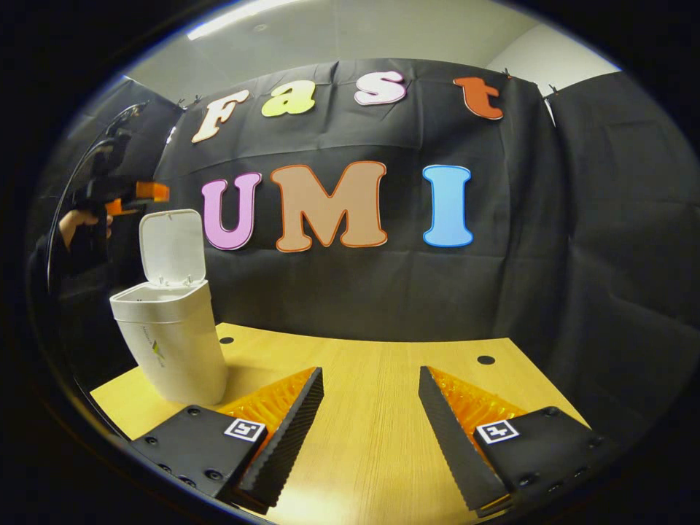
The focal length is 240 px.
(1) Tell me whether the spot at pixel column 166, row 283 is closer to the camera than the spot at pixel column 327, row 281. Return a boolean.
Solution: true
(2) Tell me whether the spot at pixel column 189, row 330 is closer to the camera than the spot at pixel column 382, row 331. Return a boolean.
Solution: true
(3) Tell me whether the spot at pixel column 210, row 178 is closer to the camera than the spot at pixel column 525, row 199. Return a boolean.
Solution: false
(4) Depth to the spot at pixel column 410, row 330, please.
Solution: about 70.5 cm
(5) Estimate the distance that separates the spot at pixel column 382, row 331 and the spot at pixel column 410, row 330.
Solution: about 8.8 cm
